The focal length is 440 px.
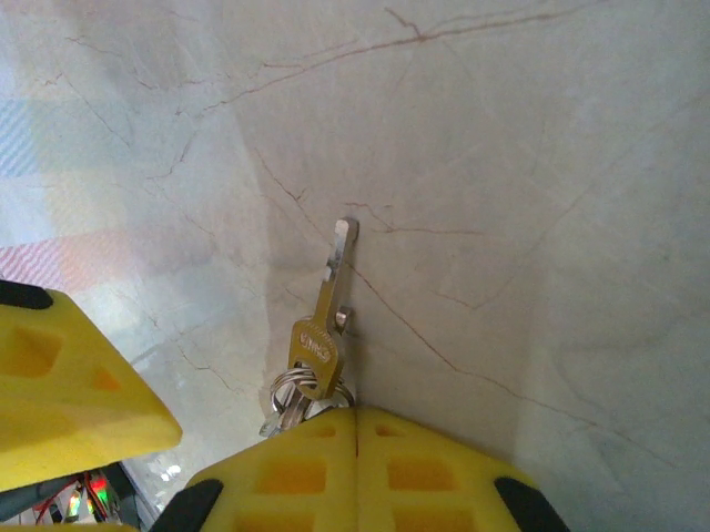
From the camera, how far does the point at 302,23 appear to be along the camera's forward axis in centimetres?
7.5

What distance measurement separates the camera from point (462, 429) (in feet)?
0.245

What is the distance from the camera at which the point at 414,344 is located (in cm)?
7.7

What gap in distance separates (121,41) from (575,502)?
154mm

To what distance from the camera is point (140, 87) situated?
0.124 metres

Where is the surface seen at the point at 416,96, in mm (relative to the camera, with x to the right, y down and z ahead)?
(10, -25, 64)

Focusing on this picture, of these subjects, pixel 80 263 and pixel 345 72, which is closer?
pixel 345 72

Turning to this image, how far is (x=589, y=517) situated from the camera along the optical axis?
6.2 cm

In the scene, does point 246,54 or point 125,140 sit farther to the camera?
point 125,140

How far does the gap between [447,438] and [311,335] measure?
3.1cm

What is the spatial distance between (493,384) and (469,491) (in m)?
0.016

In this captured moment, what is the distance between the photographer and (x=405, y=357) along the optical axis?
0.080 m

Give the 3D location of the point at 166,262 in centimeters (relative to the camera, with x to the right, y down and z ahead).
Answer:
(-6.1, -0.2, 14.5)

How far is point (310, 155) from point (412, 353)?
1.63 inches

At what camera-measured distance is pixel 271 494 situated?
2.38 inches

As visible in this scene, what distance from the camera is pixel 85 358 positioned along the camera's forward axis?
3.39 inches

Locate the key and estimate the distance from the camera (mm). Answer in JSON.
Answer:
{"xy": [316, 347], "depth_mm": 86}

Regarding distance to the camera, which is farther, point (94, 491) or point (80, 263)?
point (94, 491)
